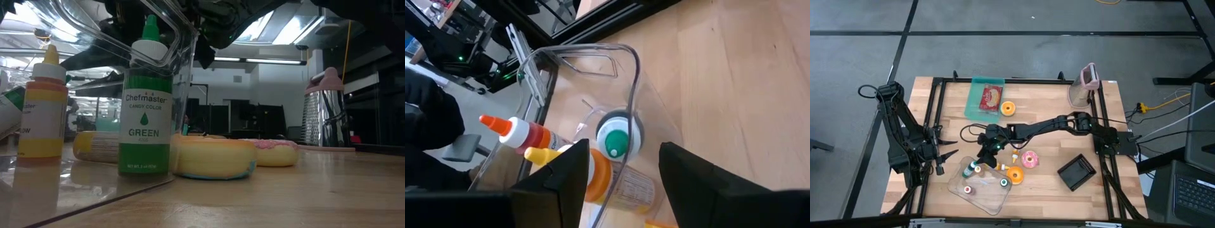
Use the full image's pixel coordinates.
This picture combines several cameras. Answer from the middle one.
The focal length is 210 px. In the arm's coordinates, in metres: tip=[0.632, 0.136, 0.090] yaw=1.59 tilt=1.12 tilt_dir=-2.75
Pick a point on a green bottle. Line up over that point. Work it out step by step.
Green bottle: at (617, 137)
Spot straight below the gripper: (634, 153)
Gap right in the picture ≈ -0.008 m
Gap up in the picture ≈ 0.011 m
Picture right, in the arm's axes = (cos(yaw), sin(yaw)) = (cos(1.59), sin(1.59)) = (-0.019, 1.000)
Picture up, in the arm's axes = (-sin(yaw), cos(yaw)) = (-1.000, -0.019)
Move = gap right * picture right + gap up * picture up = -0.008 * (-0.019, 1.000) + 0.011 * (-1.000, -0.019) = (-0.011, -0.008) m
Target = tip + move = (0.632, 0.136) + (-0.011, -0.008) = (0.621, 0.128) m
Length of the move = sqrt((-0.011)^2 + (-0.008)^2) = 0.014 m
Lined up to begin with (within 0.02 m)? 0.014 < 0.02, so yes
